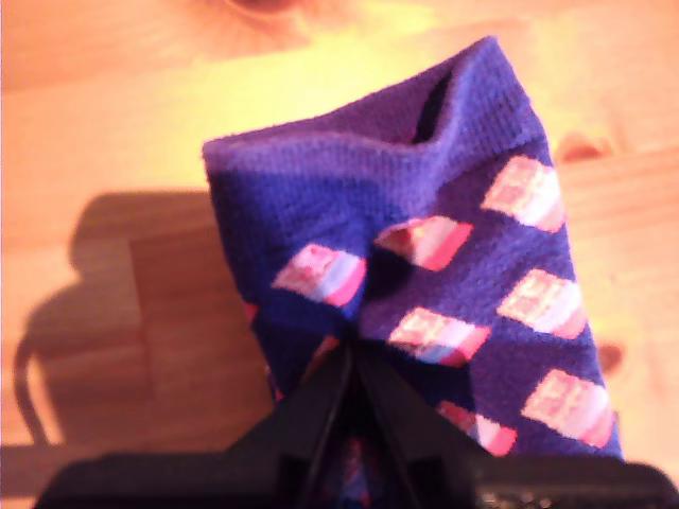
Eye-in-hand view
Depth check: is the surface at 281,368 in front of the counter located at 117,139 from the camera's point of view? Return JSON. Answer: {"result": true}
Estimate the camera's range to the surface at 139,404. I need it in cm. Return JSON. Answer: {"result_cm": 13.5}
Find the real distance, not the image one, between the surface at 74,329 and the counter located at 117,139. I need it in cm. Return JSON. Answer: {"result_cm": 5.5}
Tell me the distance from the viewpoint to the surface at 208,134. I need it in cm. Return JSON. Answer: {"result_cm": 13.9}
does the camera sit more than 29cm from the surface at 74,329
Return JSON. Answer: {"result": false}
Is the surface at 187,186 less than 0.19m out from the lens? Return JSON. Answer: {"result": true}
